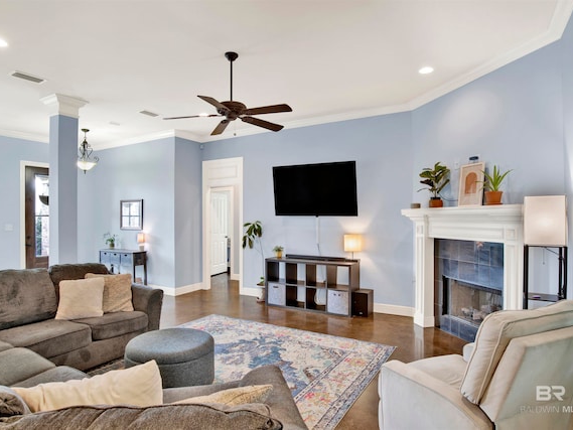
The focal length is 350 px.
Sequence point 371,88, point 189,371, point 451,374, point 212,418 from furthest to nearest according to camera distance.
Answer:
point 371,88
point 189,371
point 451,374
point 212,418

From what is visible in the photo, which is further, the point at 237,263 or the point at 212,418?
the point at 237,263

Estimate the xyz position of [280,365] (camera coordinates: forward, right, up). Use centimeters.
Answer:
(330, -6, -141)

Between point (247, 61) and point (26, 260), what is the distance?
602cm

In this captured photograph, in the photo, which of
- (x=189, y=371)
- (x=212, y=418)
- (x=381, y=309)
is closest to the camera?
(x=212, y=418)

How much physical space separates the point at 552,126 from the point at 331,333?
303 centimetres

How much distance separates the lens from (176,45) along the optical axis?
3.14 meters

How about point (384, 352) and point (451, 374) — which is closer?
point (451, 374)

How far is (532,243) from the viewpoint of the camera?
108 inches

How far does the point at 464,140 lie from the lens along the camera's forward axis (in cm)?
397

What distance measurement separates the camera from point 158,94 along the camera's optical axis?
4415mm

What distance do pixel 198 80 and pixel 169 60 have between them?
506mm

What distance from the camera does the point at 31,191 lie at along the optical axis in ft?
21.9

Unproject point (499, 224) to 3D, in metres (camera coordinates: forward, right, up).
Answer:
(3.44, 2.08, -0.09)

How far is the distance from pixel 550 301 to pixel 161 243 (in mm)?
5735

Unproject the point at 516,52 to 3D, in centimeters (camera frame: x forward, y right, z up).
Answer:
(331, 215, 152)

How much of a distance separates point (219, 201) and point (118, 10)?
237 inches

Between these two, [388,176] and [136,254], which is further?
[136,254]

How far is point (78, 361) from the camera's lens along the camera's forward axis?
9.76ft

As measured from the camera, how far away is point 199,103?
476cm

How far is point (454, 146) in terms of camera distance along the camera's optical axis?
13.4ft

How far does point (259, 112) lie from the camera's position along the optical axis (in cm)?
314

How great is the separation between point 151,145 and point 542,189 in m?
6.07
